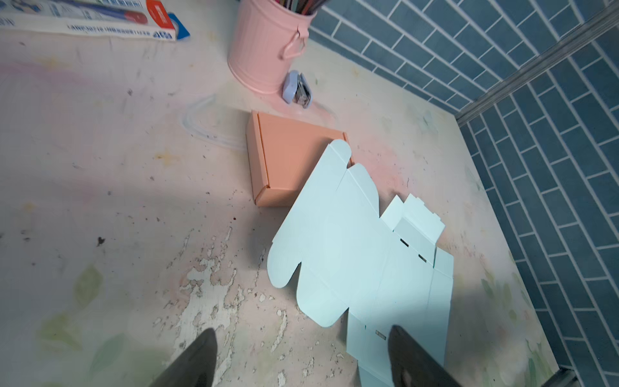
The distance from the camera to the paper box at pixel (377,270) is 32.7 cm.
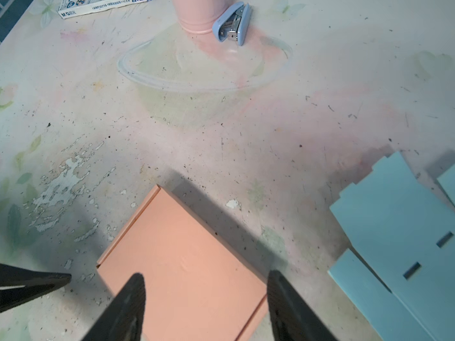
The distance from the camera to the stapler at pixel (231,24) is 31.8 cm.
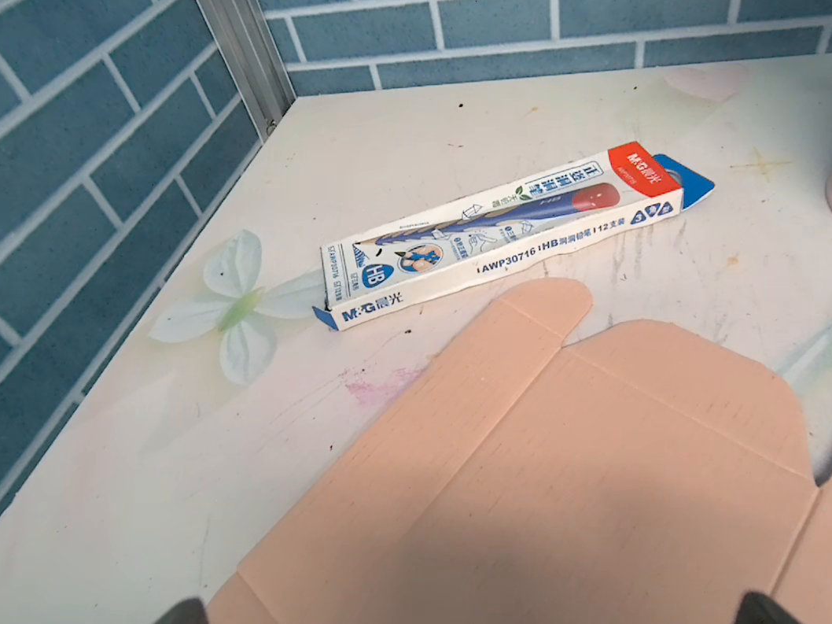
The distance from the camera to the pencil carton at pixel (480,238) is 27.0 cm.
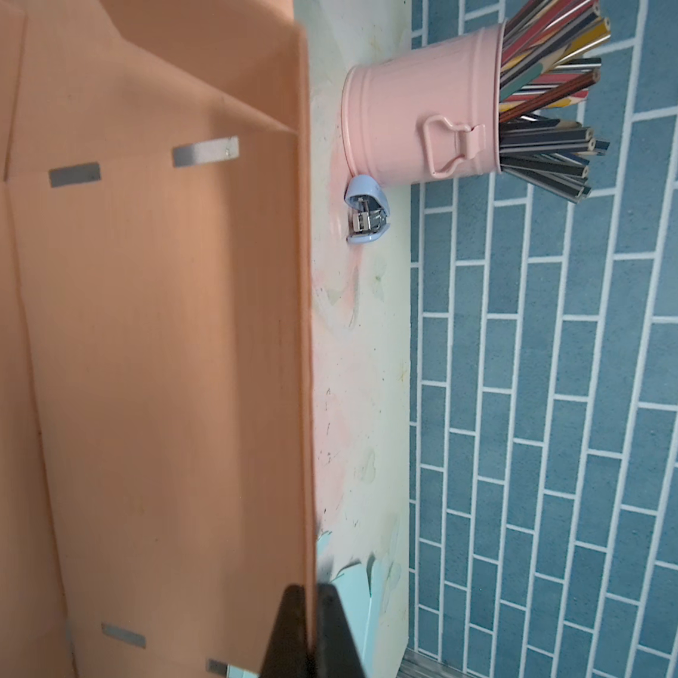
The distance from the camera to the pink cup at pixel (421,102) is 30.0 cm.
